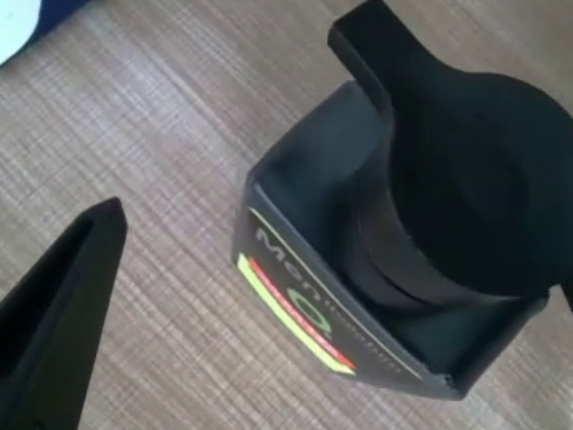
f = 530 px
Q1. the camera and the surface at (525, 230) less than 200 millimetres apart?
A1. yes

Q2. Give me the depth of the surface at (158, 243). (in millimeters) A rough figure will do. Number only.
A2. 198

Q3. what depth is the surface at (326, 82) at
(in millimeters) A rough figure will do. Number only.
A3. 219

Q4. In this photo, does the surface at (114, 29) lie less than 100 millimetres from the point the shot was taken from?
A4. no

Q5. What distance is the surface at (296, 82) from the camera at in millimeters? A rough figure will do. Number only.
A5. 218

